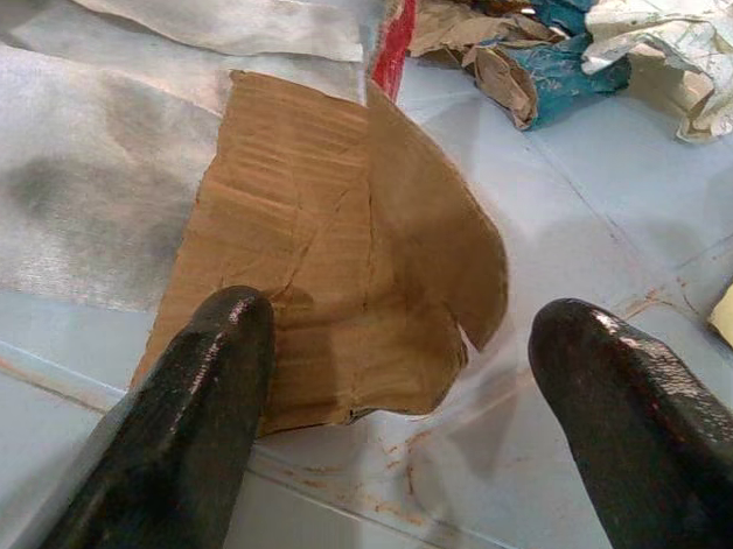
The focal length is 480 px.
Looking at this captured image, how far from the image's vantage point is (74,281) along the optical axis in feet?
0.34

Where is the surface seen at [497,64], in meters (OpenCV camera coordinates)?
(0.053, -0.084, 0.188)

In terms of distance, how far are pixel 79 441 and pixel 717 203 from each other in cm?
21.7

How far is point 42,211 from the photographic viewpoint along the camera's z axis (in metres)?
0.11

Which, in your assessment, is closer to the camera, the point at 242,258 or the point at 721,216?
the point at 242,258

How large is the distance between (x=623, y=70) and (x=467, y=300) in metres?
0.17

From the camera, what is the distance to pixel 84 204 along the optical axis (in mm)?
115

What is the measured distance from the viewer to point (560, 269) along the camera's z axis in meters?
0.14

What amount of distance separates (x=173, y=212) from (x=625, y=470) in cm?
11.3

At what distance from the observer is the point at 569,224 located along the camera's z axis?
15.7 cm

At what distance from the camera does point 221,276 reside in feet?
0.37

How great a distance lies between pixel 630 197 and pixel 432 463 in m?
0.13

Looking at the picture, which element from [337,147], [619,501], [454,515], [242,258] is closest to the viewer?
[619,501]

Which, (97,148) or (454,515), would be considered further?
(97,148)

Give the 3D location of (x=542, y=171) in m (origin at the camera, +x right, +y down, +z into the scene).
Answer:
(0.065, -0.038, 0.175)

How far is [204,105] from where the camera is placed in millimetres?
153

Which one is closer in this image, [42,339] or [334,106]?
[42,339]

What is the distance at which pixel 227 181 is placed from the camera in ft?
0.43

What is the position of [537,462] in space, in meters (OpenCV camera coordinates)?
(0.038, 0.041, 0.103)

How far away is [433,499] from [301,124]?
11.4 cm

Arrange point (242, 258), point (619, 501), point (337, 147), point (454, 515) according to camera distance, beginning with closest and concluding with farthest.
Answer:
point (619, 501)
point (454, 515)
point (242, 258)
point (337, 147)

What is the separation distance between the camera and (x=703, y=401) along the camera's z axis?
6.4 cm

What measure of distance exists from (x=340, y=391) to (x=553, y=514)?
0.05 m
